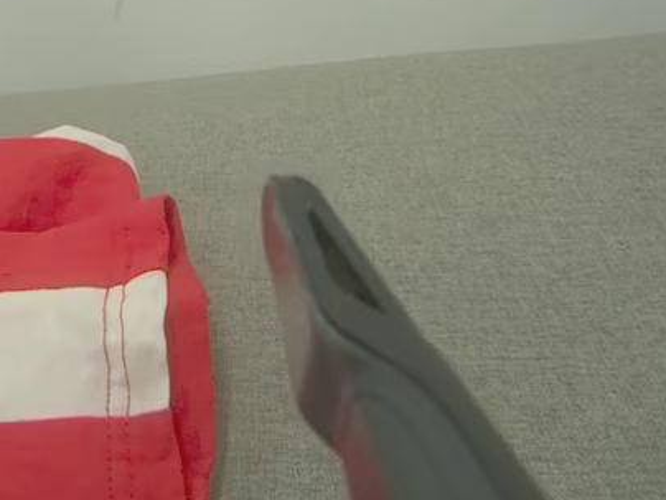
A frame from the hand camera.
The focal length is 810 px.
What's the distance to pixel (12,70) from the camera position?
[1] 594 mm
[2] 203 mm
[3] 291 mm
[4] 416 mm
1

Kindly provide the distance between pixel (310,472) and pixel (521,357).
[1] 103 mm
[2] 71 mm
2

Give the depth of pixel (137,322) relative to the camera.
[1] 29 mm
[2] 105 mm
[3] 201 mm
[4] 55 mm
3

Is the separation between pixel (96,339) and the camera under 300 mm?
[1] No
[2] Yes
2

